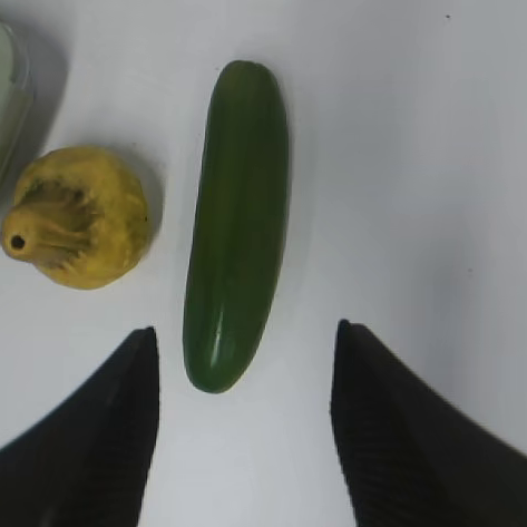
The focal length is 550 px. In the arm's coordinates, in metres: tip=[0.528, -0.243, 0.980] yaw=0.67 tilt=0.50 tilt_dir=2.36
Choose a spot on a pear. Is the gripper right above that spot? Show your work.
Pear: at (77, 218)
Going straight down, the gripper lands at: (259, 317)
Gap right in the image: about -0.085 m
Gap up in the image: about 0.049 m
Image right, in the arm's axes = (cos(yaw), sin(yaw)) = (cos(0.67), sin(0.67)) = (0.784, 0.621)
Image up, in the arm's axes = (-sin(yaw), cos(yaw)) = (-0.621, 0.784)
Move = gap right * image right + gap up * image up = -0.085 * (0.784, 0.621) + 0.049 * (-0.621, 0.784) = (-0.097, -0.014) m
Goal = tip + move = (0.528, -0.243) + (-0.097, -0.014) = (0.431, -0.257) m
Length of the move = sqrt((-0.097)^2 + (-0.014)^2) = 0.098 m
Lined up (within 0.02 m)? 0.098 >= 0.02, so no
